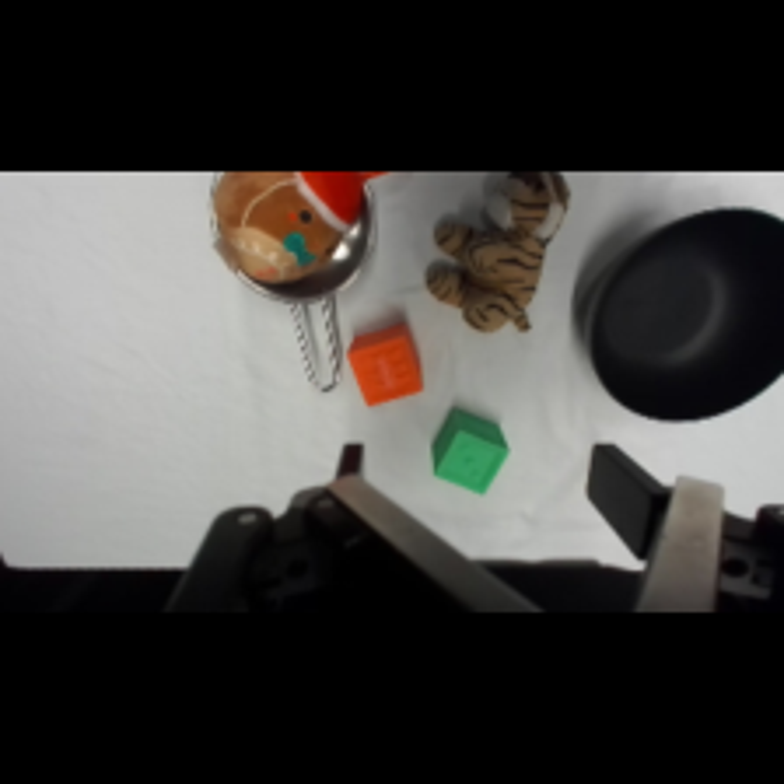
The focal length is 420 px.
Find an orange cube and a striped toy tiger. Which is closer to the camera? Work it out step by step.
Orange cube: at (386, 369), depth ≈ 38.1 cm
Striped toy tiger: at (495, 264), depth ≈ 32.7 cm
Compare the depths: 32.7 < 38.1
Answer: striped toy tiger
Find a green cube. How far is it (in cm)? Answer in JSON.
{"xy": [470, 449], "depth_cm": 40.7}
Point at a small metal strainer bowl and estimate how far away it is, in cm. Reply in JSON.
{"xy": [344, 264], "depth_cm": 36.2}
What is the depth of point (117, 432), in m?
0.473
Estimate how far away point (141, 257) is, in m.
0.402
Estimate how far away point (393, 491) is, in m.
0.487
